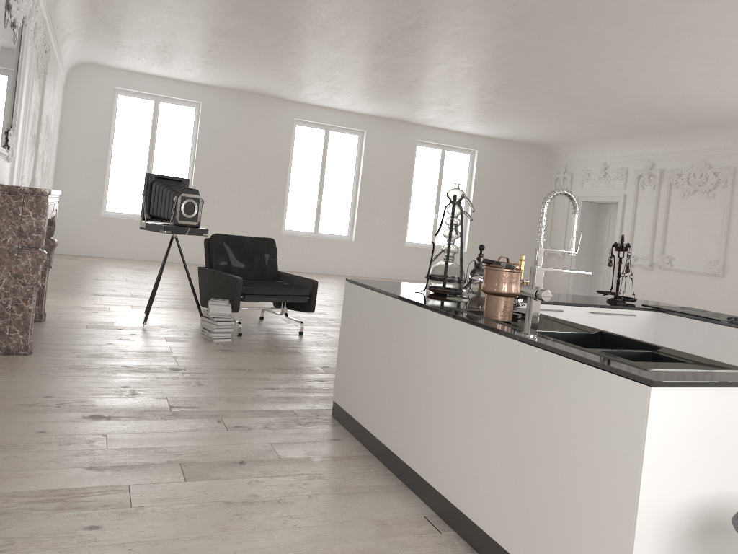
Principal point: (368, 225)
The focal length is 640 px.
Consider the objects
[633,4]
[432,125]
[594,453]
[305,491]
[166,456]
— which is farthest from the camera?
[432,125]

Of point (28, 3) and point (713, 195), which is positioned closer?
point (28, 3)

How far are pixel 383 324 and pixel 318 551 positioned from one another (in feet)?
4.35

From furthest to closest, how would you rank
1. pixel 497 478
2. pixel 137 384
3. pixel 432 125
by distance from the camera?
1. pixel 432 125
2. pixel 137 384
3. pixel 497 478

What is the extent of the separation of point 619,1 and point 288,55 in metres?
5.37

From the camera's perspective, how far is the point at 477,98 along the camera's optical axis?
470 inches

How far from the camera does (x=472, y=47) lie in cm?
877

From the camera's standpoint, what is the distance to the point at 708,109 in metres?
10.8

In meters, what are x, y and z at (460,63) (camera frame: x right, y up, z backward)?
(1.39, 2.45, -9.65)

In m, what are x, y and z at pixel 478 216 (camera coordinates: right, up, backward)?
(2.82, 0.24, -16.43)

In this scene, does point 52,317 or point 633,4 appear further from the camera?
point 633,4

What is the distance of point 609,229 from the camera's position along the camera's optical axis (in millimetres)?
15701

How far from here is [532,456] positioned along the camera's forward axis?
2271mm

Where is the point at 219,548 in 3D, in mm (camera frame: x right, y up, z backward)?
(-549, -1183, -2339)

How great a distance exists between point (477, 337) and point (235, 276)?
4.05 metres

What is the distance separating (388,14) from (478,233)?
31.1 ft

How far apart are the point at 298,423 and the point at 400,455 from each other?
90cm

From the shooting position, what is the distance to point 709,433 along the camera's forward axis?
1.93 meters

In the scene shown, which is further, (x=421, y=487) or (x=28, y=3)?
(x=28, y=3)

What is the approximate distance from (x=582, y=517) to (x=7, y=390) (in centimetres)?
342

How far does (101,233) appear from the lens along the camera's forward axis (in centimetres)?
1293

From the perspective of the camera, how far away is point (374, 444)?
11.4ft

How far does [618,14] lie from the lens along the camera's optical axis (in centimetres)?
693
